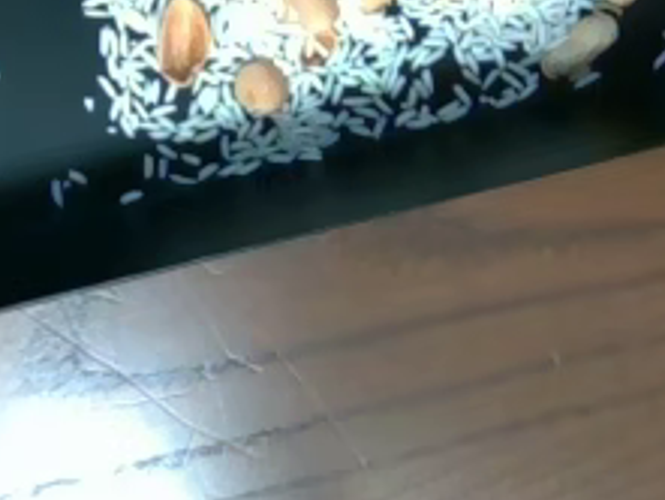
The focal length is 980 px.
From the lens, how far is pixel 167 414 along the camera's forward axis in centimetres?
26.4

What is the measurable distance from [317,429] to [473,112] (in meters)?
0.095

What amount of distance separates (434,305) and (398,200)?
4.6 cm

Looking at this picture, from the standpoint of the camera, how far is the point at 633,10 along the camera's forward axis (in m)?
0.257

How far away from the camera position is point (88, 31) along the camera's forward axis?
23.4 centimetres

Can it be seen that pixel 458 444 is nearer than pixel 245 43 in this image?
No

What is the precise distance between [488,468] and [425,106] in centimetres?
10.5

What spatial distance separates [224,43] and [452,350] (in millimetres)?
104

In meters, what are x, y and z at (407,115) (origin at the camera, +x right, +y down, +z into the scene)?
(0.018, -0.034, 0.254)

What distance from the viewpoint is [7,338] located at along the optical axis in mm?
252

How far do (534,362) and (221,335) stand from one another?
87 mm

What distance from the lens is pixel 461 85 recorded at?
0.833 ft

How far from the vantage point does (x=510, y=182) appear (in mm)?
233

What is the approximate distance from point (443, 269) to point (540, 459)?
0.208 feet

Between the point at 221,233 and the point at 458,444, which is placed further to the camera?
the point at 458,444

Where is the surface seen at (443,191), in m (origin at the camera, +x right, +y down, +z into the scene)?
(0.025, -0.014, 0.234)

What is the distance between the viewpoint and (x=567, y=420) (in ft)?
0.936

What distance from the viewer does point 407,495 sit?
0.283 meters

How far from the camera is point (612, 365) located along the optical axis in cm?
28.4

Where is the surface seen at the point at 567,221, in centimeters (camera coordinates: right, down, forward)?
(6.1, -0.8, 27.1)
